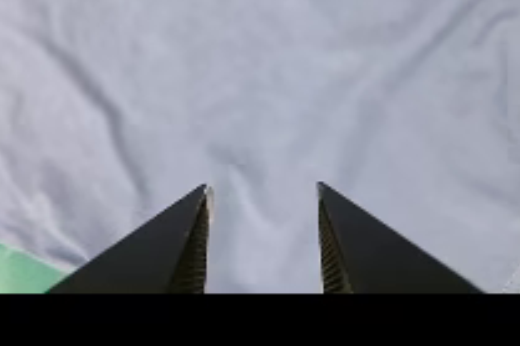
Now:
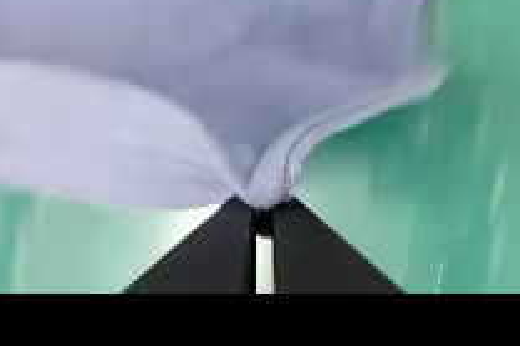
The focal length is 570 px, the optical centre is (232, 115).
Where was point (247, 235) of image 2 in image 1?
on the gripper
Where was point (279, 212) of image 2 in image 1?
on the gripper
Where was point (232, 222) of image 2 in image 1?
on the gripper
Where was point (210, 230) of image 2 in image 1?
on the gripper
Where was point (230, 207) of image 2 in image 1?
on the gripper
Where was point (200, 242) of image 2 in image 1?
on the gripper
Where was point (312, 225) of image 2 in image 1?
on the gripper
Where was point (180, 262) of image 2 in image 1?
on the gripper
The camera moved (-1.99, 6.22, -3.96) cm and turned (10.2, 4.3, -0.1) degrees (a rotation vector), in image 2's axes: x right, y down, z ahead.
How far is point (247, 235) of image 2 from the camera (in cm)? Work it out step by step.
In image 1: it moves with the camera, so can't triangulate
Estimated depth ≈ 12.8 cm
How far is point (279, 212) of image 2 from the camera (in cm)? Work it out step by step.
In image 1: it moves with the camera, so can't triangulate
Estimated depth ≈ 14.6 cm
